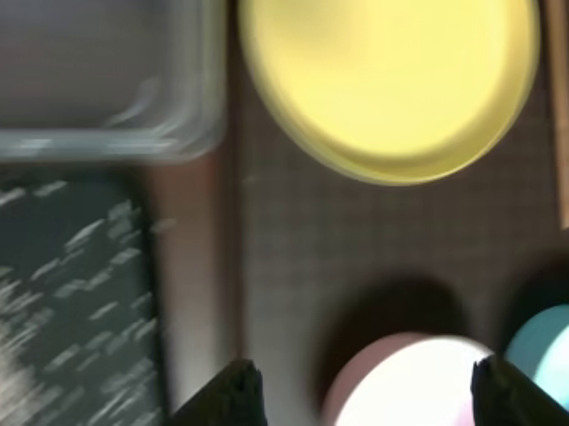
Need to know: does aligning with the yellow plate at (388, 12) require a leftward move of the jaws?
no
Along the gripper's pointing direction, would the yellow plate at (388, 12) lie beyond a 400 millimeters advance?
no
